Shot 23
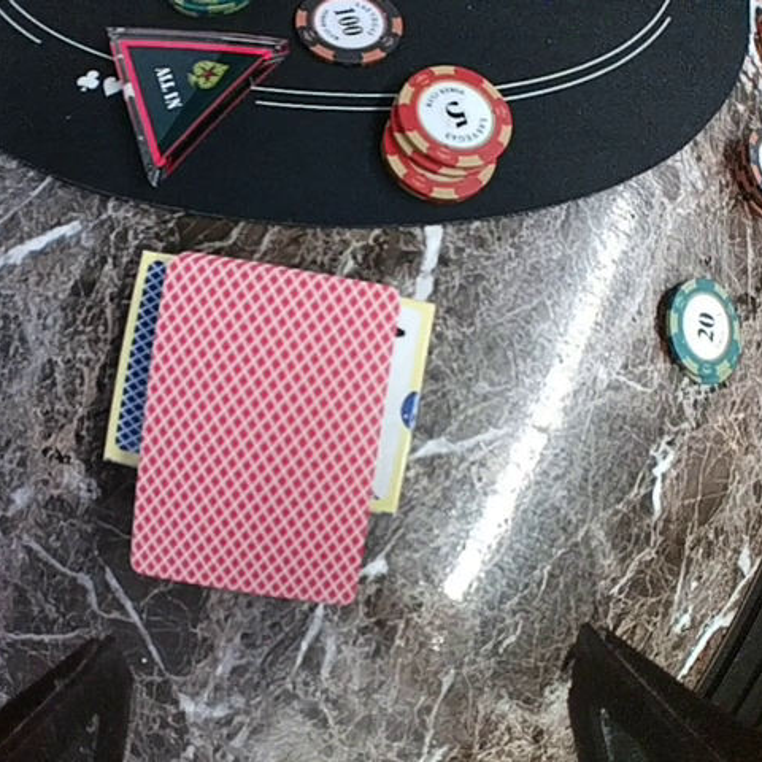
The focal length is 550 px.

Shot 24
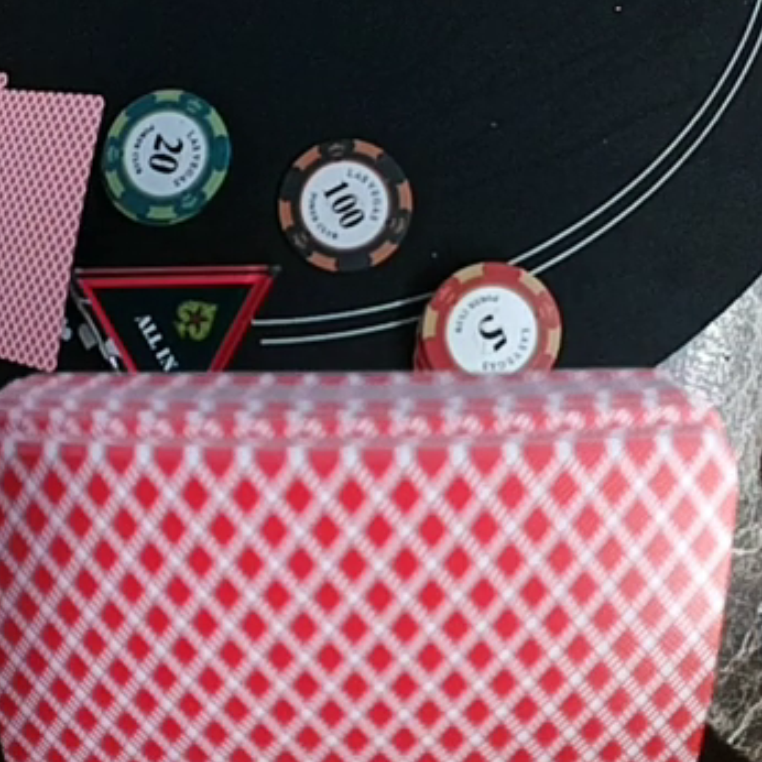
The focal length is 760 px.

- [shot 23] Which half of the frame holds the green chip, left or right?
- Right
